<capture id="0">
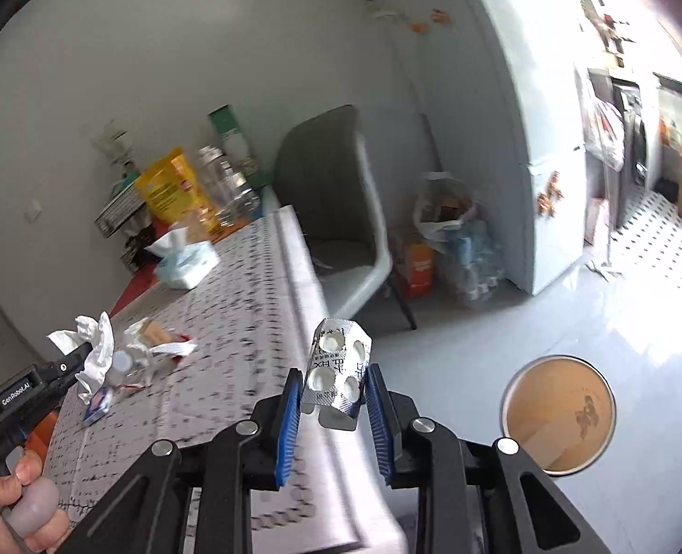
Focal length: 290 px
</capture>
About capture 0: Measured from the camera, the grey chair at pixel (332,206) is 39.4 inches away.
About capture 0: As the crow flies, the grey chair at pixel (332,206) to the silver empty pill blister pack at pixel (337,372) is 37.0 inches.
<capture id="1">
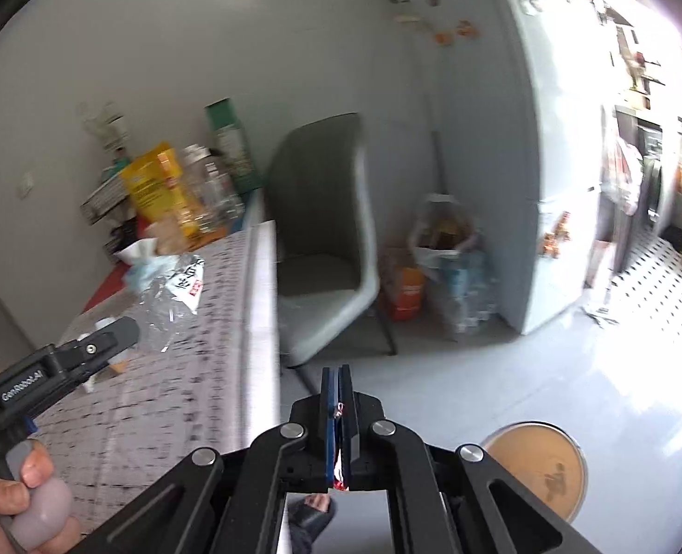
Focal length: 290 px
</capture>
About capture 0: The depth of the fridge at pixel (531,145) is 26.8 inches.
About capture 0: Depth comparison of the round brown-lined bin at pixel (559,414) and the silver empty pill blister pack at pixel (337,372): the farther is the round brown-lined bin.
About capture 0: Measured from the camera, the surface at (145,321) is 13.8 inches away.
